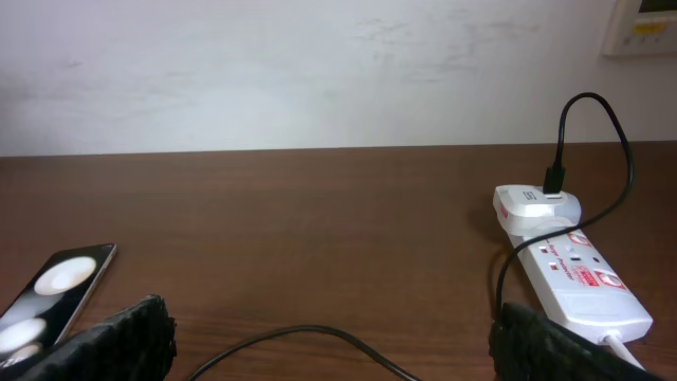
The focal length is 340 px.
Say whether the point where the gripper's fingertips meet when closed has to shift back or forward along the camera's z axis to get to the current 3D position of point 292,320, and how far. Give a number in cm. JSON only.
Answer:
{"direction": "forward", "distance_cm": 20.8}

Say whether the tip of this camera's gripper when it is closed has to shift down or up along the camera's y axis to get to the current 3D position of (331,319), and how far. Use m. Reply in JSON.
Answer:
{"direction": "down", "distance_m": 0.079}

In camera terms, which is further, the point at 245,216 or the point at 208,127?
the point at 208,127

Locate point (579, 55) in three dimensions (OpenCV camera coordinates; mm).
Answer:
(369, -203, 515)

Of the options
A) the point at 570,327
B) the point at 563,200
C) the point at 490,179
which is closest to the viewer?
the point at 570,327

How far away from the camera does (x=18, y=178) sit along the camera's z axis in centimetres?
61.8

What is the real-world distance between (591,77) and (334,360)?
1.865 feet

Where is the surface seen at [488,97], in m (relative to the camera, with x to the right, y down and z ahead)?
(0.251, -0.151, 0.562)

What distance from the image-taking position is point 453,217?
421 millimetres

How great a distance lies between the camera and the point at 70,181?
0.59 m

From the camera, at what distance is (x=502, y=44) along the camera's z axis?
20.49 inches

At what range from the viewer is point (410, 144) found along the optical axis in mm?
616

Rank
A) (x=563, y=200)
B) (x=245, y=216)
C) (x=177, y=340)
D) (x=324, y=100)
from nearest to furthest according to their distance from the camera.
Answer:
(x=177, y=340), (x=563, y=200), (x=245, y=216), (x=324, y=100)

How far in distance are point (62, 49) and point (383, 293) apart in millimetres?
681

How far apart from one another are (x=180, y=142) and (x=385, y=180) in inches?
16.11

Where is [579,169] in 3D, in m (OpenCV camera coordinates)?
(0.360, -0.029, 0.503)

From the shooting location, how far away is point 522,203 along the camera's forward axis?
33.4 cm

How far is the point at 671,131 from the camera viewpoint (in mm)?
557

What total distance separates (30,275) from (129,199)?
16.2 cm

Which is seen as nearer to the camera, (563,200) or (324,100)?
(563,200)

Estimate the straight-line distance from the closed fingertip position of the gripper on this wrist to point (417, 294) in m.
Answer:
0.24

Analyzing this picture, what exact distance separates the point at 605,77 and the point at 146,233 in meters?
0.70

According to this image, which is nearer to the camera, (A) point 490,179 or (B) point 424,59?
(A) point 490,179

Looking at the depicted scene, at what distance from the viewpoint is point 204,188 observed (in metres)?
0.53

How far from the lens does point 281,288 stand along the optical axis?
0.34 m

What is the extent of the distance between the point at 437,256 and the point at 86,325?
0.34 m

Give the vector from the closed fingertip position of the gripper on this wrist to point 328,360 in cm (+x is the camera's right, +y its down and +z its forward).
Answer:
(-0.5, 9.8, 17.2)
